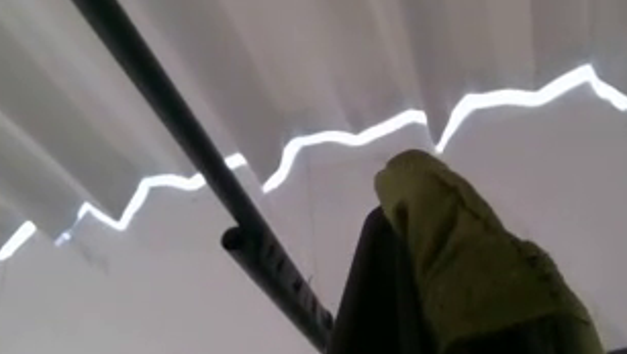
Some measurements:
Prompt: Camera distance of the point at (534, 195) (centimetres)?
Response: 133.6 centimetres, roughly.

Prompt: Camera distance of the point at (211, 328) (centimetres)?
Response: 138.4 centimetres, roughly.

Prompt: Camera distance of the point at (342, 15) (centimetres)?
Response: 126.9 centimetres, roughly.

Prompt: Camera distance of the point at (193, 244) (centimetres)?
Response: 152.1 centimetres, roughly.

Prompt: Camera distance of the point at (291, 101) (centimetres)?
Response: 147.0 centimetres, roughly.

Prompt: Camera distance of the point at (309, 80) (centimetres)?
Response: 141.7 centimetres, roughly.

